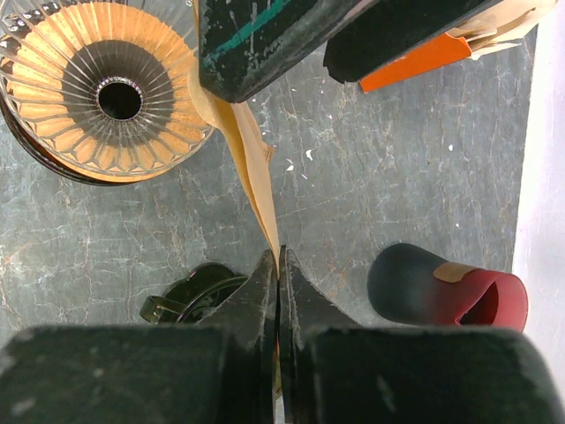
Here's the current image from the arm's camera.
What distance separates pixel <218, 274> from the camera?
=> About 33.4 centimetres.
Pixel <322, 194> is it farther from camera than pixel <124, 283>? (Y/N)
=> Y.
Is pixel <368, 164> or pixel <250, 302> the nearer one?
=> Pixel <250, 302>.
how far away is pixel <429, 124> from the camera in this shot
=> About 45.2 centimetres.
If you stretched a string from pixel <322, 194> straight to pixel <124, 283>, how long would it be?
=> About 20.3 centimetres.
